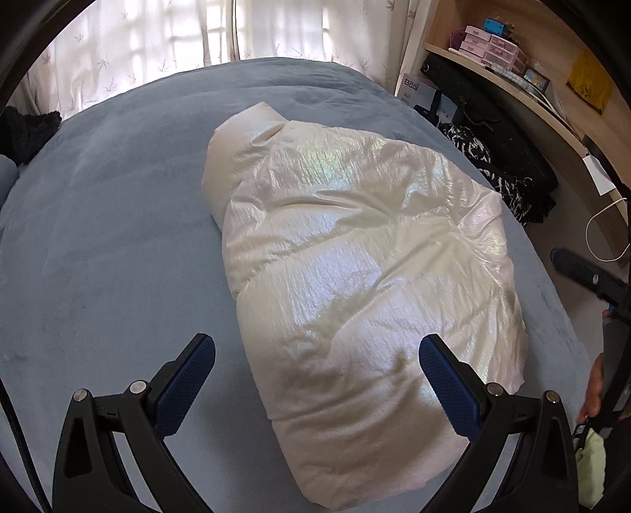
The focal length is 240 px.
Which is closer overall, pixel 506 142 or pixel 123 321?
pixel 123 321

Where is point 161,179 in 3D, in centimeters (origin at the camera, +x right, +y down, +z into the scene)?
(-23.8, -13.7, 31.3)

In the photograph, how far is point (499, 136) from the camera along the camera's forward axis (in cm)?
59.8

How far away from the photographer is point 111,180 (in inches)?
11.83

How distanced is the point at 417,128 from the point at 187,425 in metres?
0.735

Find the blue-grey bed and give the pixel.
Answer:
(98, 220)

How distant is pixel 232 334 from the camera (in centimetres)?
21.0

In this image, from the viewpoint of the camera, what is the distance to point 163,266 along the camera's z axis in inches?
9.18

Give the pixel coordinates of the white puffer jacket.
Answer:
(355, 276)

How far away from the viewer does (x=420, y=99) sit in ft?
2.911

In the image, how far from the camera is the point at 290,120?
1.436 feet

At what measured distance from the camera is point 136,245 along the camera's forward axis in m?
0.243

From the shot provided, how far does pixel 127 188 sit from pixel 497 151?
3.536 feet

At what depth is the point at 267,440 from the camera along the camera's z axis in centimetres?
16.4

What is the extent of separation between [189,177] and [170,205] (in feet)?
0.200

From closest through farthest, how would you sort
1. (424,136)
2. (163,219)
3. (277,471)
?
(277,471)
(163,219)
(424,136)

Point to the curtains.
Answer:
(157,35)

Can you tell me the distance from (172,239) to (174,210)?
0.052 meters

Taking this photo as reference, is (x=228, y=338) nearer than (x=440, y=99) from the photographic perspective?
Yes

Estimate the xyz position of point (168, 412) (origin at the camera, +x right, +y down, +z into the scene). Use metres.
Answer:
(-0.049, 0.049, 0.061)
